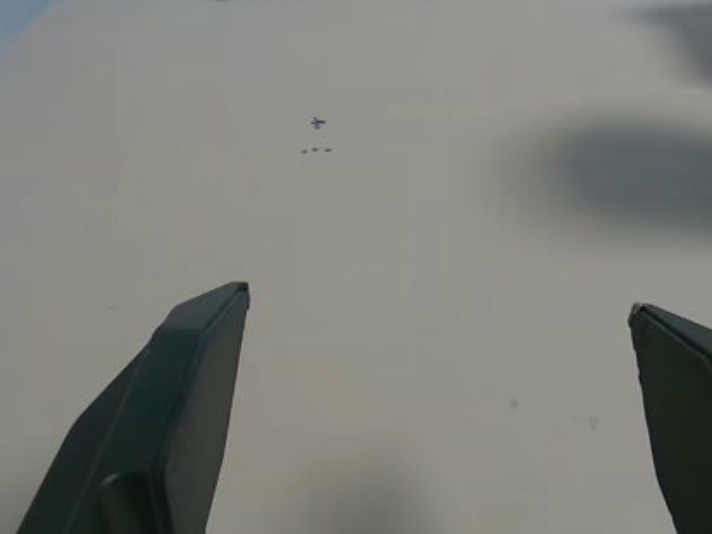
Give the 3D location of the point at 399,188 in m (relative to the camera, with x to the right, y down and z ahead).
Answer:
(0.018, -0.032, 0.280)

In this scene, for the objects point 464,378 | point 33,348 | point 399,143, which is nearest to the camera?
point 464,378

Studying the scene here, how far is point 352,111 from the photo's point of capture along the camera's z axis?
332 mm

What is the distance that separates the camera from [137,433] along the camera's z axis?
0.271ft

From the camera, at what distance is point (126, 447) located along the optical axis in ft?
0.264

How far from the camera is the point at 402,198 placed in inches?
10.81

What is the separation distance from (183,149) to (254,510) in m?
0.200

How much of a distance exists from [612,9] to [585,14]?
0.015 meters

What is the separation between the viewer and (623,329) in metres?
0.208

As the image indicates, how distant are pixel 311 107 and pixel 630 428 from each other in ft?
0.731

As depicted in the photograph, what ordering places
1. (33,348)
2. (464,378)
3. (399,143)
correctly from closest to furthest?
(464,378), (33,348), (399,143)

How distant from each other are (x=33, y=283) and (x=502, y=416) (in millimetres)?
194

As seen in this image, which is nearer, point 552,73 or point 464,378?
point 464,378

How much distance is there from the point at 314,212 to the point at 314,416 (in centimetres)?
10.0

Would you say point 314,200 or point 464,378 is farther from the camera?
point 314,200

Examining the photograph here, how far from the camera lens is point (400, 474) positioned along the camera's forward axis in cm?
18.5

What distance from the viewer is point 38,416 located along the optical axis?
8.83 inches

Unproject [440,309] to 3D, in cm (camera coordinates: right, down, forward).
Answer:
(2.8, 1.4, 22.7)

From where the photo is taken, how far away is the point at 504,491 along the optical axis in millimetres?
176

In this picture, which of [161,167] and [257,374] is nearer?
[257,374]

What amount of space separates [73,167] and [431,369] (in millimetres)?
220

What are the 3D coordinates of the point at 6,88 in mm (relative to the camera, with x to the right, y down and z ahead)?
(-211, -108, 417)

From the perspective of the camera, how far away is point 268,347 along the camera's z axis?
22.8 centimetres
